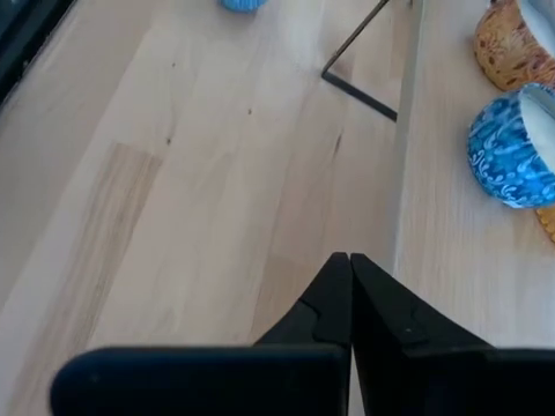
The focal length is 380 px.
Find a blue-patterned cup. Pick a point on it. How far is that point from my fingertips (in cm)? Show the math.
Where the fingertips would meet: pixel (352, 270), depth ≈ 10.9 cm
Blue-patterned cup: pixel (509, 148), depth ≈ 17.2 cm
Ahead = object depth - fingertip depth = 17.2 - 10.9 = 6.3 cm
Right of the fingertips ≈ 7.8 cm
Down from the fingertips ≈ -4.5 cm
Distance = sqrt(ahead^2 + right^2 + down^2) = sqrt(6.3^2 + 7.8^2 + (-4.5)^2) = 11.0 cm
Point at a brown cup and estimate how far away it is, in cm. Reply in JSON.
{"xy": [522, 59], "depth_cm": 21.3}
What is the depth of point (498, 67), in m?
0.223
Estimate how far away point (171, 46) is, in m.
0.299
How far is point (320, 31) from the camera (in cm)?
38.7
